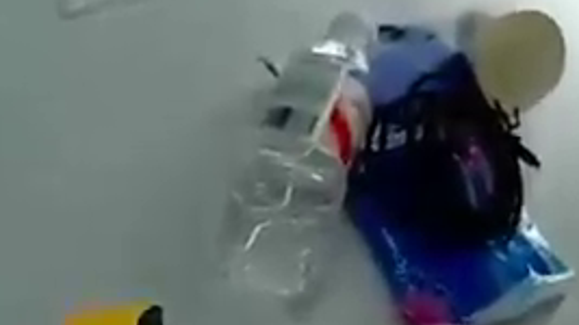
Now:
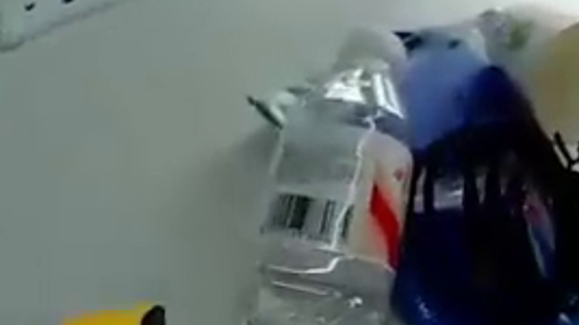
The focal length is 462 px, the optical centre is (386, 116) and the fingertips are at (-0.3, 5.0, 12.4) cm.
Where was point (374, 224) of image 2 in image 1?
[331, 131]
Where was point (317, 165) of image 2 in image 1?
[297, 89]
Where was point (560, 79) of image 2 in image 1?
[499, 58]
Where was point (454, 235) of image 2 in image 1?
[400, 169]
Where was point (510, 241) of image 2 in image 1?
[444, 173]
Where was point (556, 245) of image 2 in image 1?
[493, 191]
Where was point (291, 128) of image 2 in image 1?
[284, 73]
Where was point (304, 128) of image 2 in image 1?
[292, 68]
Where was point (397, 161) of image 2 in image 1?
[357, 96]
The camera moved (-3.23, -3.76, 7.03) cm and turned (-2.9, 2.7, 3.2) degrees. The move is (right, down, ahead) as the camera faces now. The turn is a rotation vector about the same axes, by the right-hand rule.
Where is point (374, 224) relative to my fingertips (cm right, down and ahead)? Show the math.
Match in image 1: (331, 131)
Lens distortion: small
Corrected for the turn = (331, 131) rotated by (2.9, -2.7, -3.2) degrees = (309, 111)
Shift in y = 111 − 224 = -113 px
Pixels from centre = 111 − 116 = -5 px
Depth = (focal length × move down − pixels from centre × move ahead) ÷ shift = (462 × (-3.76) − (-5) × 7.03) ÷ (-113) = (-1737.12 − (-35.15)) ÷ (-113) = -1701.97 ÷ (-113) = 15.1 cm
Right of the camera = (x − centre x) × depth ÷ focal length = (374 − 386) × 15.1 ÷ 462 = -0.4 cm
Down from the camera = (y − centre y) × depth ÷ focal length = (224 − 116) × 15.1 ÷ 462 = 3.5 cm
Offset = (right, down, depth) − fingertips = (-0.4, 3.5, 15.1) − (-0.3, 5.0, 12.4) = (-0.1, -1.5, 2.7) cm
Is that point where the fingertips would close? no
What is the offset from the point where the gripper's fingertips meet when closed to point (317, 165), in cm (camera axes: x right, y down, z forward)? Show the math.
Match in image 1: (297, 89)
Lens distortion: small
Corrected for the turn = (297, 89) rotated by (2.9, -2.7, -3.2) degrees = (272, 71)
Shift in y = 71 − 165 = -94 px
Pixels from centre = 71 − 116 = -45 px
Depth = (focal length × move down − pixels from centre × move ahead) ÷ shift = (462 × (-3.76) − (-45) × 7.03) ÷ (-94) = (-1737.12 − (-316.35)) ÷ (-94) = -1420.77 ÷ (-94) = 15.1 cm
Right of the camera = (x − centre x) × depth ÷ focal length = (317 − 386) × 15.1 ÷ 462 = -2.3 cm
Down from the camera = (y − centre y) × depth ÷ focal length = (165 − 116) × 15.1 ÷ 462 = 1.6 cm
Offset = (right, down, depth) − fingertips = (-2.3, 1.6, 15.1) − (-0.3, 5.0, 12.4) = (-2.0, -3.4, 2.7) cm
Is that point where the fingertips would close? no
